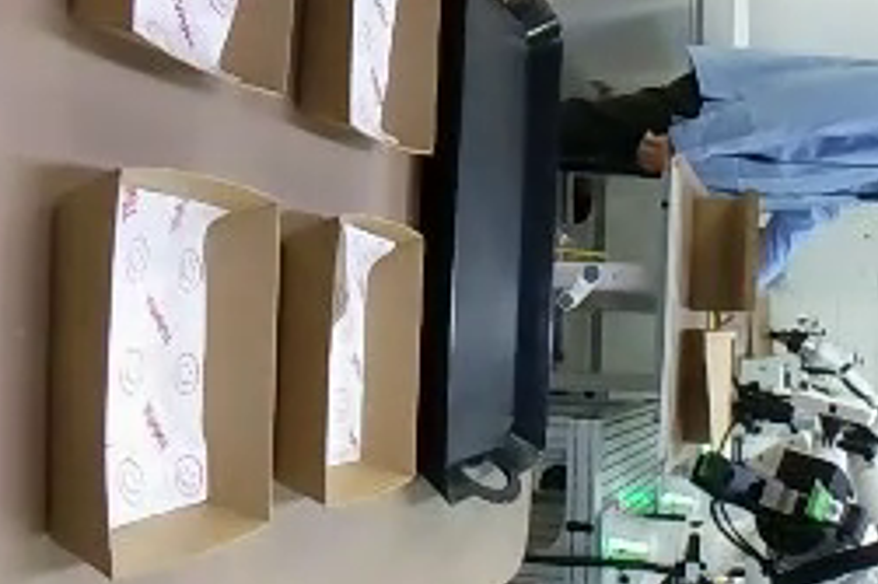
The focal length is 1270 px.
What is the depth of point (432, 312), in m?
0.82
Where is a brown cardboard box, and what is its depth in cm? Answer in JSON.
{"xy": [243, 239], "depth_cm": 53.5}
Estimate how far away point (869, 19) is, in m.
4.41
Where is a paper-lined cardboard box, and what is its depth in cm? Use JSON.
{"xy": [222, 414], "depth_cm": 54.0}
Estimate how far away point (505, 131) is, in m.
0.94
